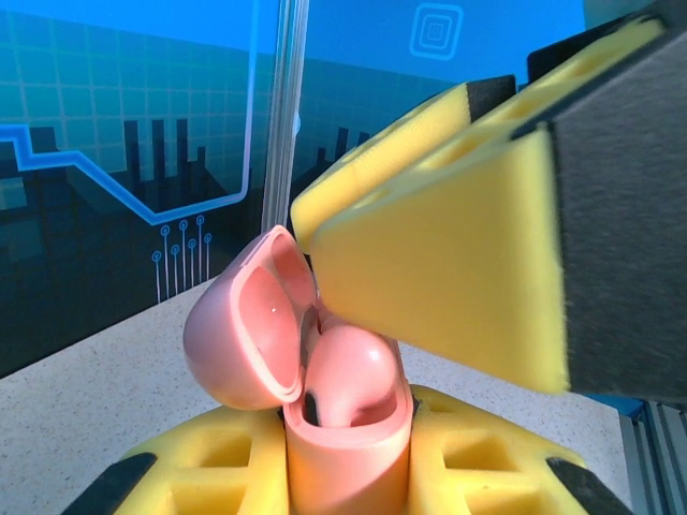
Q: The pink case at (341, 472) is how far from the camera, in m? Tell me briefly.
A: The z-distance from the camera to the pink case at (341, 472) is 0.063 m.
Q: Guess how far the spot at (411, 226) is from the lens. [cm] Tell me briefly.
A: In this image, the depth of the spot at (411, 226) is roughly 5.7 cm.
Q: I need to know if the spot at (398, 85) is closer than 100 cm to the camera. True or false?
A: True
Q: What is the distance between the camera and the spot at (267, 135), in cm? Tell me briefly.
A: The spot at (267, 135) appears at a camera distance of 80.5 cm.
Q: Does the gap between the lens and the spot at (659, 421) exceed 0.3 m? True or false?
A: True
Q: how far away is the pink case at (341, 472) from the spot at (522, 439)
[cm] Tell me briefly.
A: The estimated distance from the pink case at (341, 472) to the spot at (522, 439) is 3.0 cm.
